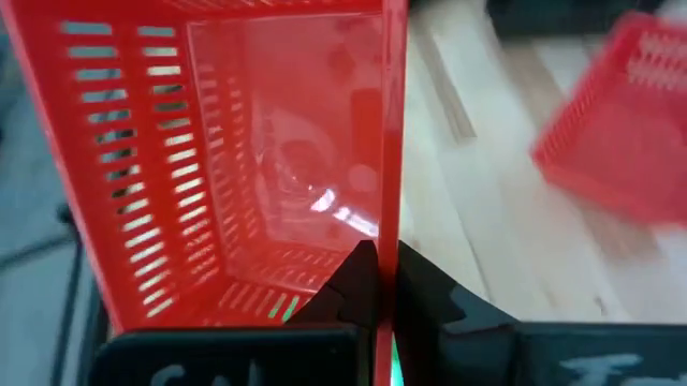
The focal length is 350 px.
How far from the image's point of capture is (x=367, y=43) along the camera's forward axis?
5.95 inches

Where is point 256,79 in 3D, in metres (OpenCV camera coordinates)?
(-0.045, -0.058, 0.172)

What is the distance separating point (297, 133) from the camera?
0.569 feet

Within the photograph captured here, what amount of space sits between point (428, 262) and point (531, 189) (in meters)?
0.27

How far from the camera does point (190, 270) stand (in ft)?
0.58

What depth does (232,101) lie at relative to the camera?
0.18 m

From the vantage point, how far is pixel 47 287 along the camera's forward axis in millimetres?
1855

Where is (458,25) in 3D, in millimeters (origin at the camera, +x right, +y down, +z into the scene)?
(135, -206, 415)

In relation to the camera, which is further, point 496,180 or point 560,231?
point 496,180

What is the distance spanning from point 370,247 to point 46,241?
261.8 centimetres

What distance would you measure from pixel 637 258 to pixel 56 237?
259.0 cm

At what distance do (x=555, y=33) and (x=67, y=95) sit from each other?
1.370 ft

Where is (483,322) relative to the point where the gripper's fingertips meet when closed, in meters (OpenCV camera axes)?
(0.013, 0.002, -0.052)

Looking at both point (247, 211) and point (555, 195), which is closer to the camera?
point (247, 211)

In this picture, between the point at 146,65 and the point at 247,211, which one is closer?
the point at 146,65

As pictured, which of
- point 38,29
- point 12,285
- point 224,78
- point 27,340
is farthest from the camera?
point 12,285

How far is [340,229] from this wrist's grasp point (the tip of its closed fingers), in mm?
71

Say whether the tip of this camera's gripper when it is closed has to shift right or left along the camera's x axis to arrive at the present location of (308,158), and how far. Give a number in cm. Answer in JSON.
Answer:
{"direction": "left", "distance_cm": 2.9}

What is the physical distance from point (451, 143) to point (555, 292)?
167 millimetres

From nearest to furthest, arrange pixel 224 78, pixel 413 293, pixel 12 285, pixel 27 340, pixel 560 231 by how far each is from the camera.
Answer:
pixel 413 293, pixel 224 78, pixel 560 231, pixel 27 340, pixel 12 285

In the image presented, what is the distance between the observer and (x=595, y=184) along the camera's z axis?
0.26 meters

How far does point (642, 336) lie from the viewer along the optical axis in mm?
35

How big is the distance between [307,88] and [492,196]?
0.23 meters

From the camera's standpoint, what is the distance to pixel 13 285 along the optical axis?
1970 mm

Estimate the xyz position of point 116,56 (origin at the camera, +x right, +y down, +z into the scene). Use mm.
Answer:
(-95, -58, 141)

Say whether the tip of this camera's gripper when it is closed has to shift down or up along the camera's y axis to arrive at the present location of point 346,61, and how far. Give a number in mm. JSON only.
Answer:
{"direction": "up", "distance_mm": 80}

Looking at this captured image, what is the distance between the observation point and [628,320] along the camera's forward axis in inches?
9.98
